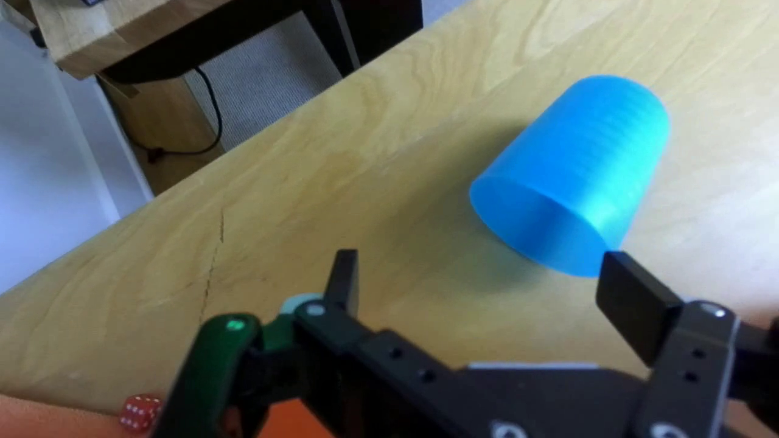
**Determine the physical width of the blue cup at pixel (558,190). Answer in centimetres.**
I'd say 6.2 centimetres.

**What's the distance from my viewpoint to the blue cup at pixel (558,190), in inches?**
7.3 inches, roughly.

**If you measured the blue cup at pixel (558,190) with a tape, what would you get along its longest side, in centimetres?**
10.3 centimetres or so.

